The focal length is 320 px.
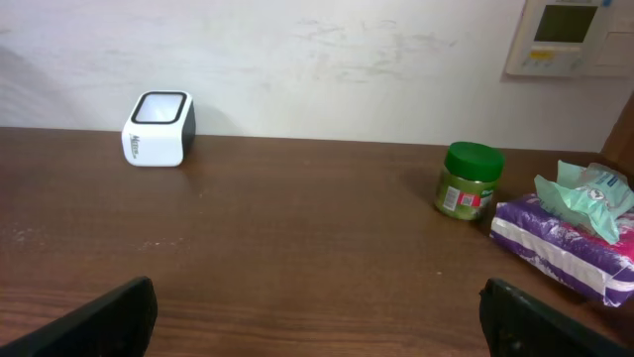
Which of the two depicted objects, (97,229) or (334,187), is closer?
(97,229)

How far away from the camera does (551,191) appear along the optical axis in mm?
318

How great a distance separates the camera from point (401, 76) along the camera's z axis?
0.565 m

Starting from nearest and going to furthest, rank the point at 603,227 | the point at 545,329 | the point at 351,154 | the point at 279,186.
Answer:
the point at 545,329 < the point at 603,227 < the point at 279,186 < the point at 351,154

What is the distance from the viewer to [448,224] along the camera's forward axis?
0.408 m

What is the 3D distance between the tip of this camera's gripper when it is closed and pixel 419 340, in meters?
0.221

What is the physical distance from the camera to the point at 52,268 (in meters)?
0.319

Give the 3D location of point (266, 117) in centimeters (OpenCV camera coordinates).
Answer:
(-8.9, -11.3, 60.9)

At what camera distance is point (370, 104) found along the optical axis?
59.1 centimetres

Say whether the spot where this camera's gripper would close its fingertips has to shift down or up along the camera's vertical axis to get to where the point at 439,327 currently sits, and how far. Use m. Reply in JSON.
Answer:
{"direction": "down", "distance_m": 0.097}

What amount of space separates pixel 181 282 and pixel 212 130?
373mm

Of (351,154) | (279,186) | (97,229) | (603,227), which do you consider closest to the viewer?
(603,227)

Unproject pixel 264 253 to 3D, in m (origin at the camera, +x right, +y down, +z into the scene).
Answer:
(-0.054, 0.083, 0.350)

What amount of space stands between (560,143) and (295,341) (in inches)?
25.34

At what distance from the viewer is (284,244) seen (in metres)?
0.364

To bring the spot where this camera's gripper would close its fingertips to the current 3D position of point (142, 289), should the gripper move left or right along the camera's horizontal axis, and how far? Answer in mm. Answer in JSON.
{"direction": "left", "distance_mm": 48}

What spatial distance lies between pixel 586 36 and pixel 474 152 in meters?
0.330

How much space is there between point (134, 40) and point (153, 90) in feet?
0.286

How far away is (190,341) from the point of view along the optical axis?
259 millimetres

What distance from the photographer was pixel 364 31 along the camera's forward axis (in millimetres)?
530

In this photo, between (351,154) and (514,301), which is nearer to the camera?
(514,301)

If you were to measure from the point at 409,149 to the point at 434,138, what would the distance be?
60 millimetres

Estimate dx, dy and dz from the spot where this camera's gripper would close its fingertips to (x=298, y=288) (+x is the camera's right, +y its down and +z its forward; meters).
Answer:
(-0.015, 0.072, 0.216)

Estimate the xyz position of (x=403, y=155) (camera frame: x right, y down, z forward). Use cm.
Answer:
(16.3, -4.0, 58.4)

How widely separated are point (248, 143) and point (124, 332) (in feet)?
1.756

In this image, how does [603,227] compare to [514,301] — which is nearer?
[514,301]

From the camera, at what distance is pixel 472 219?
411mm
